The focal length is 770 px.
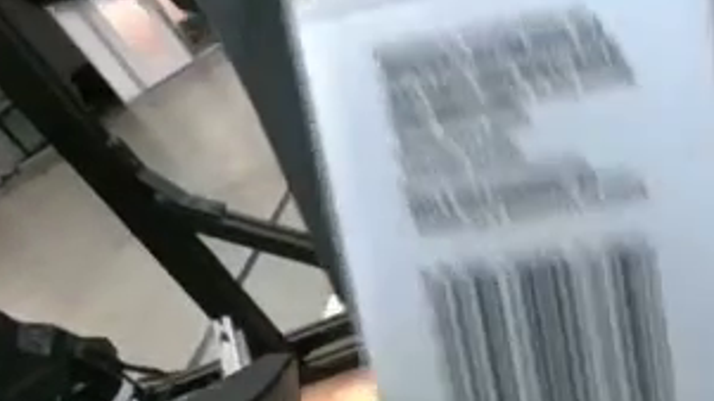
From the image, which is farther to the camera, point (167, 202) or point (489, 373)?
point (167, 202)

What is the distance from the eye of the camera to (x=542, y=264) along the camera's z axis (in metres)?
0.075

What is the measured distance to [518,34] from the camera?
7.3 cm

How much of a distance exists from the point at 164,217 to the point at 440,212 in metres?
0.630

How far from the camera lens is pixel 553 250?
0.075 meters

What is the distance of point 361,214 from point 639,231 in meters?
0.028

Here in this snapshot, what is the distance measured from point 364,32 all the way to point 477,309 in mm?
30

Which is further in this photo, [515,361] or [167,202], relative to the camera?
[167,202]

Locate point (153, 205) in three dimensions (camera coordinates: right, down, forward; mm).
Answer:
(-171, 5, 677)

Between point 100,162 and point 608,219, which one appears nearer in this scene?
point 608,219

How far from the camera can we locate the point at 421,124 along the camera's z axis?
0.076 metres

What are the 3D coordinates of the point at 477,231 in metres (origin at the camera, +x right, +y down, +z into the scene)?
(0.012, 0.003, 0.076)

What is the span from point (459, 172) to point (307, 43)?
20 mm

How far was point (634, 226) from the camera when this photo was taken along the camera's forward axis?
2.87 inches

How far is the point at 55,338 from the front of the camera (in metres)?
0.829

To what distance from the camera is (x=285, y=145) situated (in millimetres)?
101

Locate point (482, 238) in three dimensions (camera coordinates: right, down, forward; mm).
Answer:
(13, 4, 76)

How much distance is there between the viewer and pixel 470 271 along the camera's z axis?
0.252 feet

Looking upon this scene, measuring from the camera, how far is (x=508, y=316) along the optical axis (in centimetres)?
7.7

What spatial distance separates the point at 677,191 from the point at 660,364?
18 millimetres

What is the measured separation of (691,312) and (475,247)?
0.074 feet
